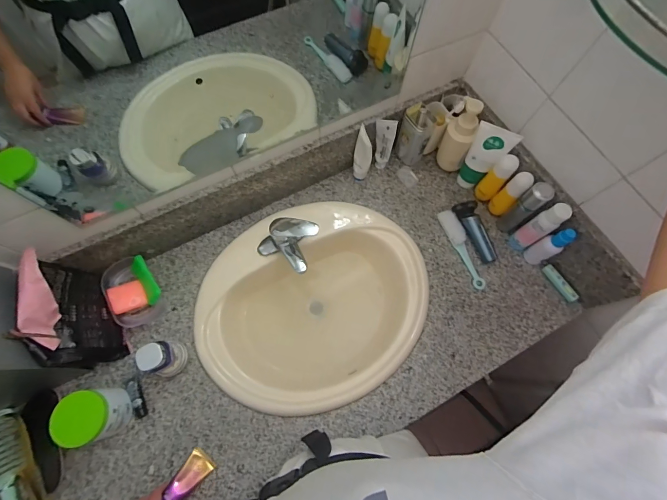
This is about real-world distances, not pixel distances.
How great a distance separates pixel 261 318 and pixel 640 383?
28.08 inches

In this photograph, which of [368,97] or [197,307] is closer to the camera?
[197,307]

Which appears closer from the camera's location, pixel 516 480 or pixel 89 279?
pixel 516 480

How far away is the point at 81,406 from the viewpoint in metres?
0.579

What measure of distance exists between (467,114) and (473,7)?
0.194 m

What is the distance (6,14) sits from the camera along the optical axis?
30.94 inches

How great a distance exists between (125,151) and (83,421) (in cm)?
63.6

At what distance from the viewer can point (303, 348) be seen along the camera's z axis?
2.785 feet

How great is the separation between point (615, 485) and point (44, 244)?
0.787 m

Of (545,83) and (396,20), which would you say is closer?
(545,83)

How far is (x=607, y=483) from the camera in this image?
185 mm

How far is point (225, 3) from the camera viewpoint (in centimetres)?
123.9

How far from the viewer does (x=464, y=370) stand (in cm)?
69.8

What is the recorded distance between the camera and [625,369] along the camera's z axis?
8.88 inches

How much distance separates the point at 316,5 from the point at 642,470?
128.5 cm

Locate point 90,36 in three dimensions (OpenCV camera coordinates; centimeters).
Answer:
(-59.2, -52.1, 79.8)

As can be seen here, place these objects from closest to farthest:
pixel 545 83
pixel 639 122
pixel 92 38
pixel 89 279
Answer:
pixel 639 122 < pixel 545 83 < pixel 89 279 < pixel 92 38

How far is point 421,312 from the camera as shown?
2.414 ft

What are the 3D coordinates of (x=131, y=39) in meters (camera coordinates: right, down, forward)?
(-0.513, -0.534, 0.830)

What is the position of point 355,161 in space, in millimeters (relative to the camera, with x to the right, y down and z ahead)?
(55, -220, 817)

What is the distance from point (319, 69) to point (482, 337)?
0.854 metres

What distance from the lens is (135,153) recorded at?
2.819 ft

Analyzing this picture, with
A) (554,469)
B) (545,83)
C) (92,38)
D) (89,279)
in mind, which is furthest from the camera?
(92,38)
